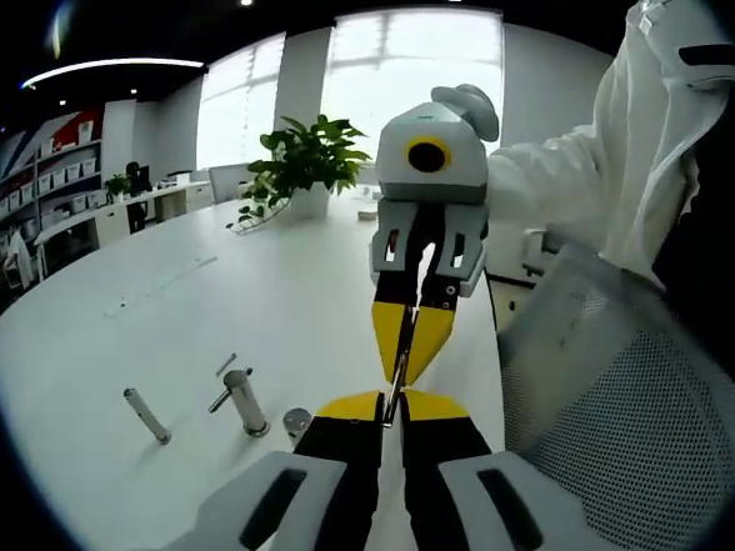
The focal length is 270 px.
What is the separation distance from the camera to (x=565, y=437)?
0.155m

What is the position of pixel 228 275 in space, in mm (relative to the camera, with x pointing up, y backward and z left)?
(0, -455, 266)

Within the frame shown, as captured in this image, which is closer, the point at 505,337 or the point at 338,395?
the point at 338,395

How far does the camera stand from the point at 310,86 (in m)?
2.262

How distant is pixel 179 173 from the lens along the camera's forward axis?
288.0 cm

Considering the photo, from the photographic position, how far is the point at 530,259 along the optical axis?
58.63 inches

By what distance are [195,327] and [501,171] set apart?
421mm

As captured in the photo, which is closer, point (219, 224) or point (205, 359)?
point (205, 359)

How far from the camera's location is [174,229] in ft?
2.464

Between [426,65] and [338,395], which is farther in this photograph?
[426,65]

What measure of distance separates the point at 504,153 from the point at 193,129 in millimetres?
4785

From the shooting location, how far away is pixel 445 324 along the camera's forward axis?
0.141 metres

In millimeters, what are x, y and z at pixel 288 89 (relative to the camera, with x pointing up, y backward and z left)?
(2086, -2347, 936)

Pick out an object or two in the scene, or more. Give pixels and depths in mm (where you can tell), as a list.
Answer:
- leafy potted plant [300, 164]: 766 mm
- light strip [114, 61]

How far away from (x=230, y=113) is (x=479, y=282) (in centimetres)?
392.8

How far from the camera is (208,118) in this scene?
2.986 m

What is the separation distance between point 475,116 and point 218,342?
0.350m

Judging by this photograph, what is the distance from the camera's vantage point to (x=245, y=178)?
5.257ft
